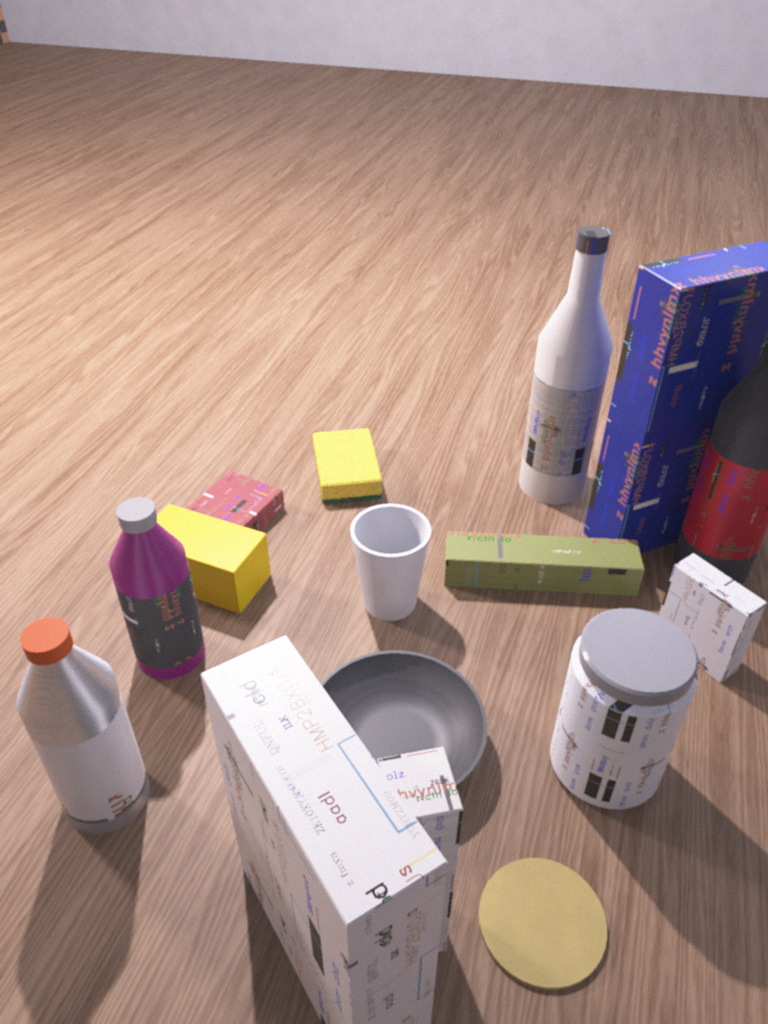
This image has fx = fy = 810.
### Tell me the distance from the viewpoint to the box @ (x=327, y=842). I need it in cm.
37.9

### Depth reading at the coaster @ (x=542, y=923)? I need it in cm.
56.5

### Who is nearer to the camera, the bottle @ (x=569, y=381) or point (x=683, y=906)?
point (x=683, y=906)

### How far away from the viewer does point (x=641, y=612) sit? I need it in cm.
60.3

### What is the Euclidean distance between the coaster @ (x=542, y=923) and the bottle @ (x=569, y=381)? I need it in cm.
50.1

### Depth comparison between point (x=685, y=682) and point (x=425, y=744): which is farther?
point (x=425, y=744)

